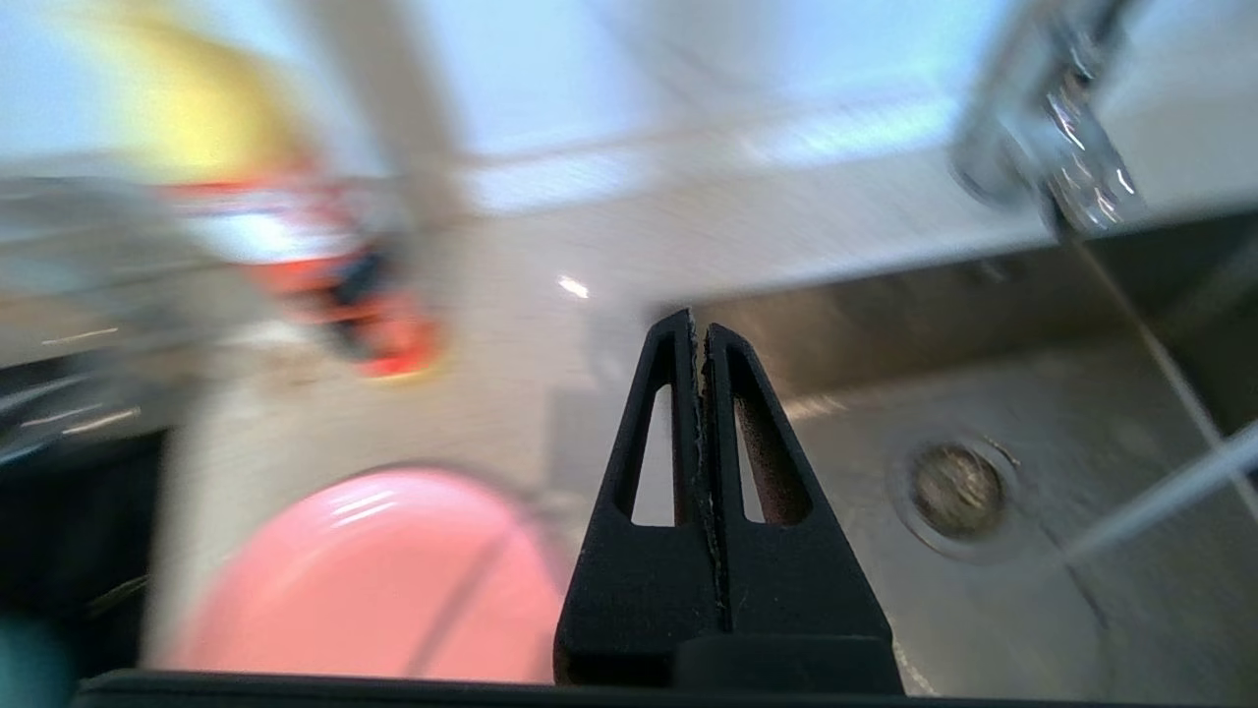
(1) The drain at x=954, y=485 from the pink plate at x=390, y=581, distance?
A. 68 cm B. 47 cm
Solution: B
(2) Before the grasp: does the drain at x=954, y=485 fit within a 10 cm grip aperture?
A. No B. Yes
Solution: B
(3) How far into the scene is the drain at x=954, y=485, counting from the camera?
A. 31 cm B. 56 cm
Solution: B
